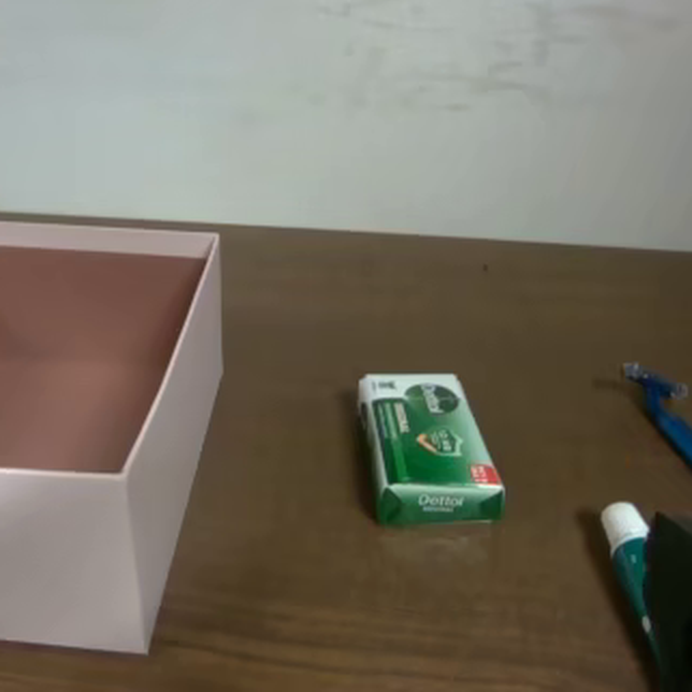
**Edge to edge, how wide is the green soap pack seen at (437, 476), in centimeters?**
5.4

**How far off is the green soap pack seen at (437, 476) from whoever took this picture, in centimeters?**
31.5

